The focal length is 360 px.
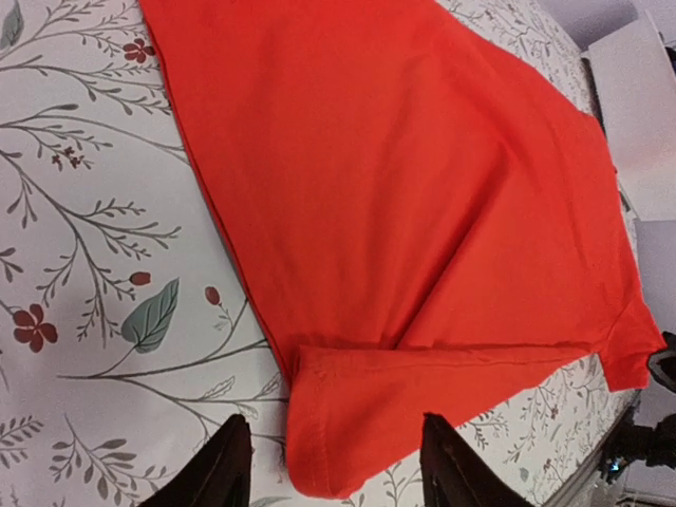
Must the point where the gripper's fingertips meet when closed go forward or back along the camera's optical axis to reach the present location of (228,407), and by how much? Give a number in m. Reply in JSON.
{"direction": "forward", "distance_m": 0.046}

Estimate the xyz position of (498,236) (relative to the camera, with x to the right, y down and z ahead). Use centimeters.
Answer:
(11.7, -0.9, 24.2)

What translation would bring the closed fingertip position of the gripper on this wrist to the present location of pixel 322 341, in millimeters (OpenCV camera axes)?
(-6, -9, 70)

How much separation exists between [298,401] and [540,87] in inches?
14.54

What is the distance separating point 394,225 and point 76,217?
6.09 inches

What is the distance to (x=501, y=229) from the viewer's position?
24.4 cm

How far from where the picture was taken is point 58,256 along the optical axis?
0.110 meters

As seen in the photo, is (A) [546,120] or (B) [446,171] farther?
(A) [546,120]

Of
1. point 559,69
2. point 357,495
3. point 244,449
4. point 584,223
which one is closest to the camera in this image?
point 244,449

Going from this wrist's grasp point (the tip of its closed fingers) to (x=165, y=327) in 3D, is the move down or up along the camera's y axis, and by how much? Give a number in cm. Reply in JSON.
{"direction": "up", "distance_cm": 2.0}

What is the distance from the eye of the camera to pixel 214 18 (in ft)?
0.488

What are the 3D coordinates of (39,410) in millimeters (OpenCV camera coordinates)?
(-115, 63, 97)

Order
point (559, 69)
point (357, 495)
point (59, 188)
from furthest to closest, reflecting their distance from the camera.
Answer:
1. point (559, 69)
2. point (357, 495)
3. point (59, 188)

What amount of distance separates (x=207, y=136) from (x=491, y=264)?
19.8 cm

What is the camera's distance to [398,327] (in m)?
0.187

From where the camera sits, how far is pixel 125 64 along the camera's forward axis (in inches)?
5.02

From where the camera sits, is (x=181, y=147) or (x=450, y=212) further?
(x=450, y=212)

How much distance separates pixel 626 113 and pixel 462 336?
0.509 meters

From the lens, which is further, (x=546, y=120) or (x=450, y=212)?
(x=546, y=120)

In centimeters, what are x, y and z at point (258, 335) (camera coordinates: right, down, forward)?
(-3.3, 3.8, 15.1)

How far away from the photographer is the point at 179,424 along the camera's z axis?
127 millimetres

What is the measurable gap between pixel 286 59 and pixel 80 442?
7.93 inches

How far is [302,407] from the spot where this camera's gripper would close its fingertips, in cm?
5.9

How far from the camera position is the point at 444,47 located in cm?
22.8

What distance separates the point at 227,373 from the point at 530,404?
0.876 feet

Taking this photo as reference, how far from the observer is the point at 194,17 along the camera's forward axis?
0.143 metres

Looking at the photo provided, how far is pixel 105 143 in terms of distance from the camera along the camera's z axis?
12.3cm
